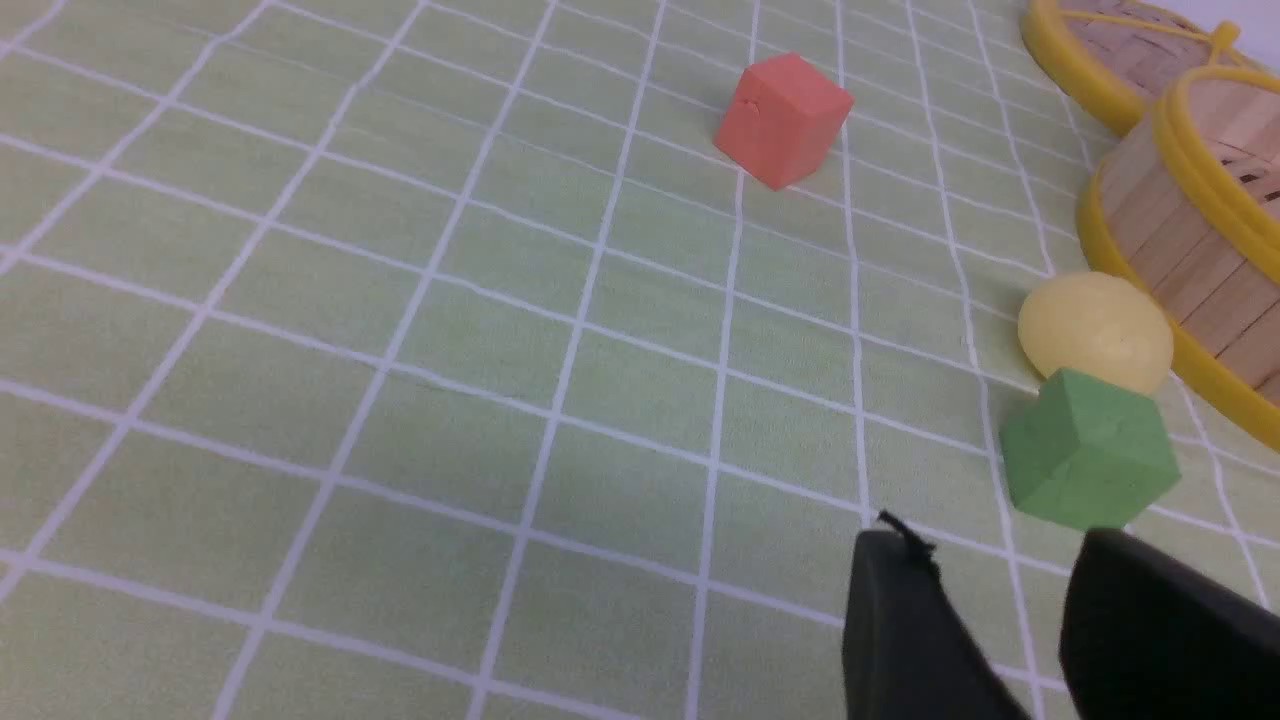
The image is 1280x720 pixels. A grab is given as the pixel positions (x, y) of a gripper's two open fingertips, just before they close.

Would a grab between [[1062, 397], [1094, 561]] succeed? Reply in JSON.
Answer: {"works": true}

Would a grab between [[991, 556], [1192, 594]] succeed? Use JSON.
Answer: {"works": false, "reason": "misses"}

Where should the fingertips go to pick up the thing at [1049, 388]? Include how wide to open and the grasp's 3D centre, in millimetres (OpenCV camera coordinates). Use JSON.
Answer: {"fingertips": [[962, 448], [1169, 508]], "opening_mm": 77, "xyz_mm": [137, 35, 294]}

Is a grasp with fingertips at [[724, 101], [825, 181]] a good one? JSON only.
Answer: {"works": true}

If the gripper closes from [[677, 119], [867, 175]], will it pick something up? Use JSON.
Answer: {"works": true}

